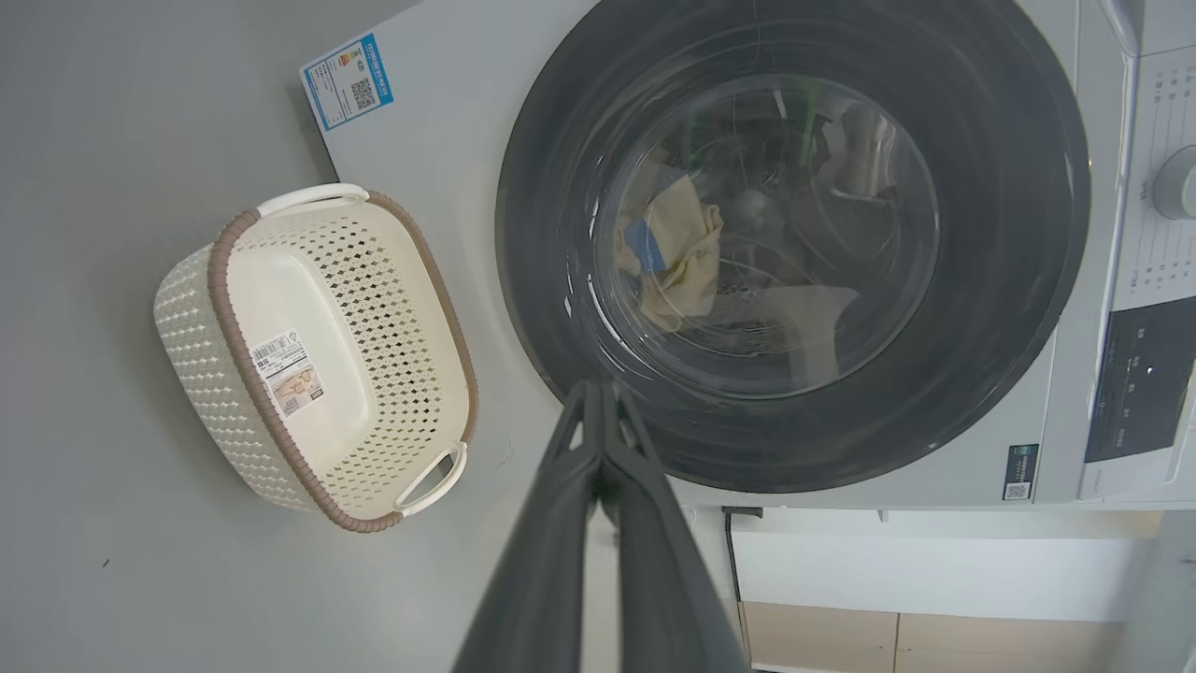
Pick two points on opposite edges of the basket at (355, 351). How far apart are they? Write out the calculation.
True span: about 24.9 cm
Edges: (204, 422), (451, 306)
Span in the image = sqrt((451 - 204)^2 + (422 - 306)^2) = 273 px
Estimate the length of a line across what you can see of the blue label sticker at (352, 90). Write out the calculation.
True span: about 7.0 cm
Edges: (335, 51), (363, 114)
Span in the image = sqrt((363 - 335)^2 + (114 - 51)^2) = 69 px
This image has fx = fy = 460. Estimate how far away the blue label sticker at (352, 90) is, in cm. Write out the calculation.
Distance = focal length * true span / span in the image = 460 * 7.0 / 69 = 46.7 cm
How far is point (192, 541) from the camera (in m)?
0.39
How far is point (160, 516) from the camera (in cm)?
36.5
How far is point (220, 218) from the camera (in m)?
0.43
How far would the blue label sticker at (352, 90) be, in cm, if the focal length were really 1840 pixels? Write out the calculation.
Distance = focal length * true span / span in the image = 1840 * 7.0 / 69 = 186.7 cm
